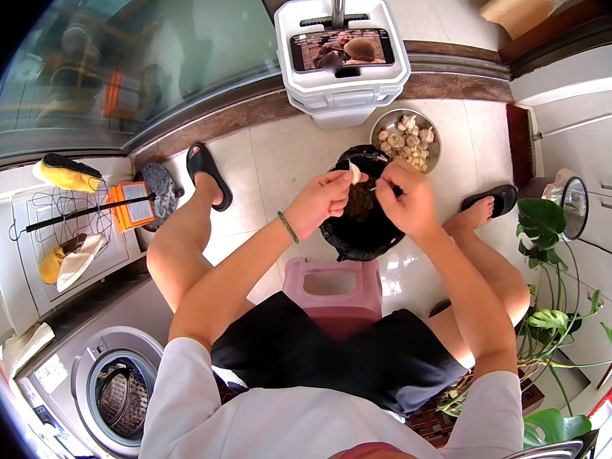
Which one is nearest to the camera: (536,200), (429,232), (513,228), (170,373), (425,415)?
(170,373)

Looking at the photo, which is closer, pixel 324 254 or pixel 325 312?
pixel 325 312

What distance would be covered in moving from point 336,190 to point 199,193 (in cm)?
49.7

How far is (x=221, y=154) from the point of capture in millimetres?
812

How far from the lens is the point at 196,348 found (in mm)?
281

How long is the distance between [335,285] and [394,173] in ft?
1.922

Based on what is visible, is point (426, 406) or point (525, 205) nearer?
point (525, 205)

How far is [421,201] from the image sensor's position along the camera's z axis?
294 mm

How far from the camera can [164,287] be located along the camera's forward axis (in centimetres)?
35.2

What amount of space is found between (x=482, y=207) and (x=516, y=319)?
0.516 meters

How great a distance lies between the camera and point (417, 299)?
90.5 cm

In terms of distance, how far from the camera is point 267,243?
0.359 meters

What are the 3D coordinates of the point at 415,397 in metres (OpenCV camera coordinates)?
(0.216, 0.341, 0.348)

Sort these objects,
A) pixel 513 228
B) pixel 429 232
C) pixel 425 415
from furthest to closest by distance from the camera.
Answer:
pixel 513 228 → pixel 425 415 → pixel 429 232

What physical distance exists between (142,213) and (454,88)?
128.9 centimetres

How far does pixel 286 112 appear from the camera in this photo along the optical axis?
0.734 metres

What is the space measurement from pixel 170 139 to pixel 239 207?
0.433m

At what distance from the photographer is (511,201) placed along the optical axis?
63.3 centimetres

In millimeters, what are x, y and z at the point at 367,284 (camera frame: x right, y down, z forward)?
(176, 157, 650)

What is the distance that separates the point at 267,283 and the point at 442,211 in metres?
0.691

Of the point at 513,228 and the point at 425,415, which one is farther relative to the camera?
the point at 513,228

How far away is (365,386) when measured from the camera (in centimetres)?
39.2

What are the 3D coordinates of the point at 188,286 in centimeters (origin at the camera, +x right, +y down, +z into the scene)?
(-20.2, 9.4, 35.8)
